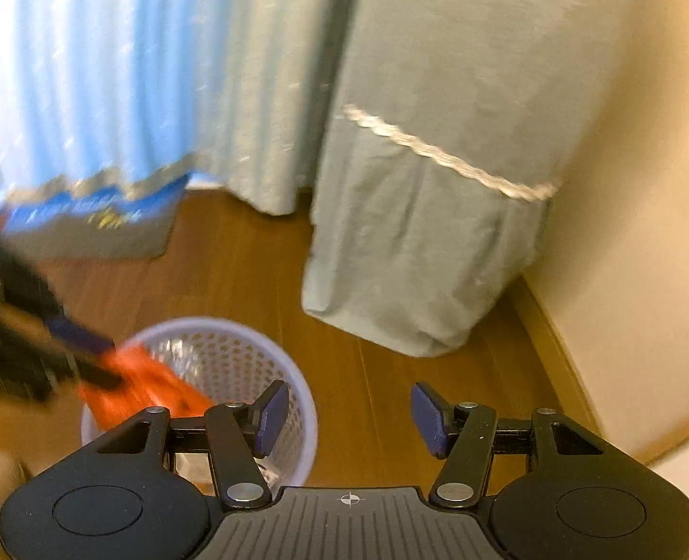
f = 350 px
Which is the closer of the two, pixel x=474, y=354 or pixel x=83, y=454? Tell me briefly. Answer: The closer one is pixel x=83, y=454.
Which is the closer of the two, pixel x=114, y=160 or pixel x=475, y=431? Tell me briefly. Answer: The closer one is pixel x=475, y=431.
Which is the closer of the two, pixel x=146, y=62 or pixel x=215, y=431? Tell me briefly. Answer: The closer one is pixel x=215, y=431.
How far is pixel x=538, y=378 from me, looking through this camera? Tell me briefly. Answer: Its depth is about 65 centimetres.
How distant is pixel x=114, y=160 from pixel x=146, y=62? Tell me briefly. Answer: Around 28 centimetres, point to point.
